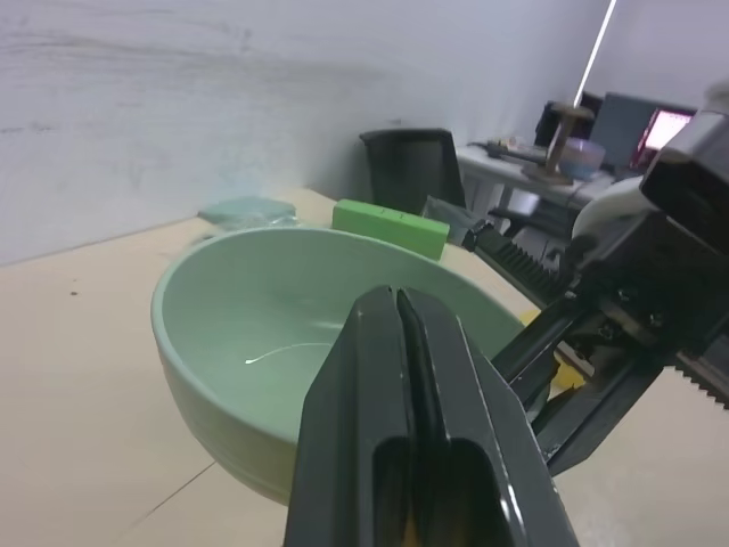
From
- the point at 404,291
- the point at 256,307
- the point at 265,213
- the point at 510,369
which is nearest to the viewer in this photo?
the point at 404,291

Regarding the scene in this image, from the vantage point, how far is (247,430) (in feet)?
0.325

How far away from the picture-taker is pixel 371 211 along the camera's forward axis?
2.353ft

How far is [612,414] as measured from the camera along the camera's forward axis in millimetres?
128

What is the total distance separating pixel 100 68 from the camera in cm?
49.8

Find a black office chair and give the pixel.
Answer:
[412,168]

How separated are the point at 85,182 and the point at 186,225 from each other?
15.4cm

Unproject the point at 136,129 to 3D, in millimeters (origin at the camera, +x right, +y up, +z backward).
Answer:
(-284, 182, -556)

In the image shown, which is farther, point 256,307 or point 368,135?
point 368,135

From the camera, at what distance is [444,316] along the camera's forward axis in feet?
0.254

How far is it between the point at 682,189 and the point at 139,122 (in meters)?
0.594

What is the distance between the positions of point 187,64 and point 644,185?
23.69 inches

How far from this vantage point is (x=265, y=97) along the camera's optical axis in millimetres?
703

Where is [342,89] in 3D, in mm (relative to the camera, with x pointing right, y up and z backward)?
(-41, 351, -849)

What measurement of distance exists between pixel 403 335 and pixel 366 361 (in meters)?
0.011

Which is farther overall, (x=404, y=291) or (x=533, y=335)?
(x=533, y=335)

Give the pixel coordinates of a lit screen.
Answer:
(672,124)

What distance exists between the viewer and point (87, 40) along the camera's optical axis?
47.5 centimetres

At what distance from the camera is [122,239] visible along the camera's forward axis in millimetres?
625
